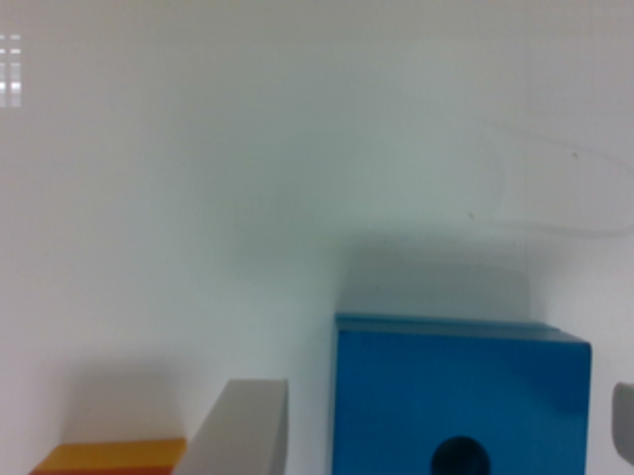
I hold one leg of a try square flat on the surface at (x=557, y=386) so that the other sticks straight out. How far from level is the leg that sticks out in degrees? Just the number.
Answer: 87
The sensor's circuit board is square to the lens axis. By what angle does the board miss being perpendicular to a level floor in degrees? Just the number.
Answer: 87
